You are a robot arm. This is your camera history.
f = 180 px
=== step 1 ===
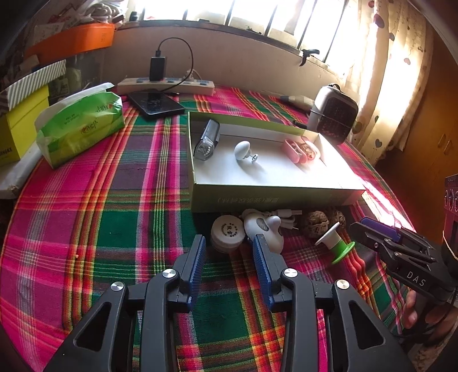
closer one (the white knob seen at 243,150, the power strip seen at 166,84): the white knob
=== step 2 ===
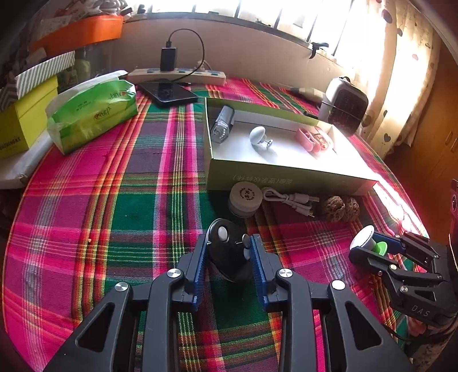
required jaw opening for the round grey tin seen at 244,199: 0.026 metres
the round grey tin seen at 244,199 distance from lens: 0.141 metres
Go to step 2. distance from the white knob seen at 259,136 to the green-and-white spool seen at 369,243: 0.175 metres
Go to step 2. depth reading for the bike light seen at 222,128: 0.192 metres
